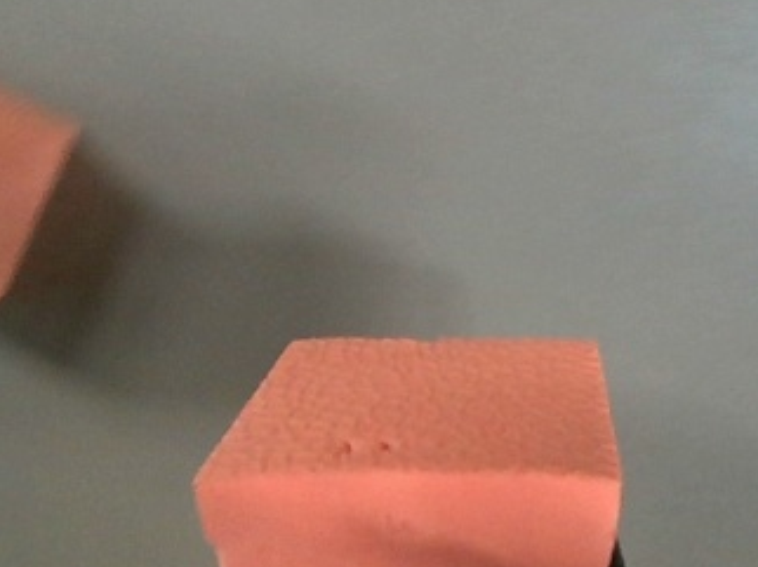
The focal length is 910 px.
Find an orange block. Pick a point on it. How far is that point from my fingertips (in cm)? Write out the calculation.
Where the fingertips would meet: pixel (430, 563), depth ≈ 16.4 cm
Orange block: pixel (408, 499), depth ≈ 12.3 cm
Ahead = object depth − fingertip depth = 12.3 − 16.4 = -4.1 cm
Right of the fingertips ≈ 0.0 cm
Down from the fingertips ≈ -2.3 cm
Straight-line distance = √(ahead² + right² + down²) = √((-4.1)² + 0.0² + (-2.3)²) = 4.7 cm
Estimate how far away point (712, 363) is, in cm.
29.1
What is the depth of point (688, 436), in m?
0.295
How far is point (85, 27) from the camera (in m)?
0.274
